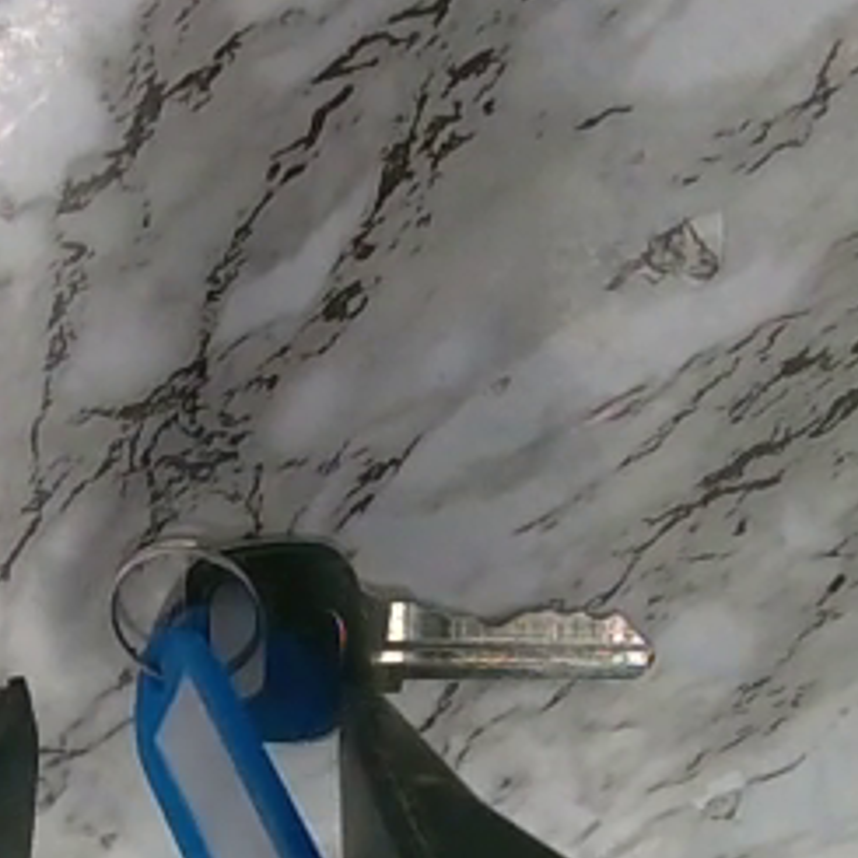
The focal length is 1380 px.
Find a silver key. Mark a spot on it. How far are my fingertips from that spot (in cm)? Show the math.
Where the fingertips would meet: pixel (185, 725), depth ≈ 14.9 cm
Silver key: pixel (520, 639), depth ≈ 15.7 cm
Ahead = object depth − fingertip depth = 15.7 − 14.9 = 0.8 cm
Right of the fingertips ≈ 3.8 cm
Down from the fingertips ≈ -0.9 cm
Straight-line distance = √(ahead² + right² + down²) = √(0.8² + 3.8² + (-0.9)²) = 4.0 cm
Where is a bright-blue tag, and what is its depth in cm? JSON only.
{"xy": [243, 838], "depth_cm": 14.1}
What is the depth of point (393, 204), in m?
0.13
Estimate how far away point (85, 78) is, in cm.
13.0
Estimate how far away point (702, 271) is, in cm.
13.4
